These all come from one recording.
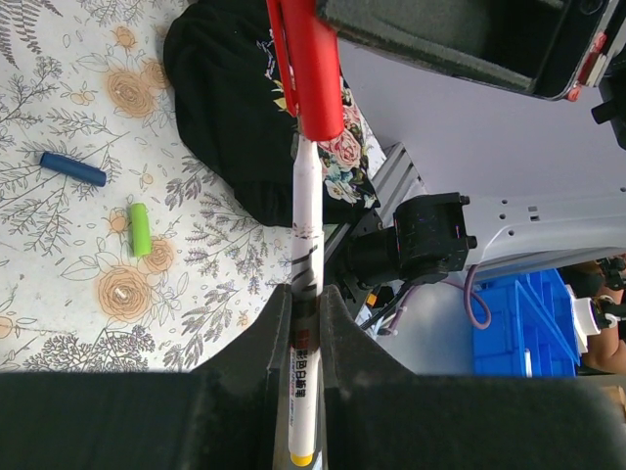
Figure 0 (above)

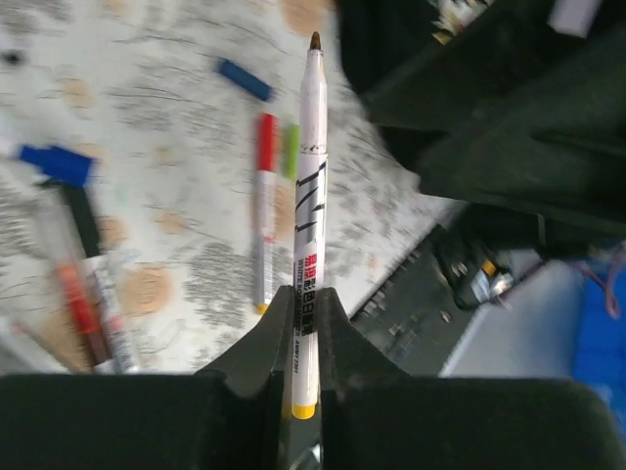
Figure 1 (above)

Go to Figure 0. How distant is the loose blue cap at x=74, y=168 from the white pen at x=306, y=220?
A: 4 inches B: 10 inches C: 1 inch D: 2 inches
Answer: B
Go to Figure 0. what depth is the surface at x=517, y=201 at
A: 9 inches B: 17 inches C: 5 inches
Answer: B
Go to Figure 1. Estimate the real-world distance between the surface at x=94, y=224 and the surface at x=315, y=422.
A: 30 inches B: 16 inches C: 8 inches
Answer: C
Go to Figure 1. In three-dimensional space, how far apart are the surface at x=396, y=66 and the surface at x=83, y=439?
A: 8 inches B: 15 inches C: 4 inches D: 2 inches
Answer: B
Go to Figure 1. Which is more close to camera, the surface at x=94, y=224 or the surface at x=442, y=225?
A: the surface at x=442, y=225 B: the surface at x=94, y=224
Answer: B
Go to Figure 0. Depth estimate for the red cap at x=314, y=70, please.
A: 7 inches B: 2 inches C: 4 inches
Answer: C
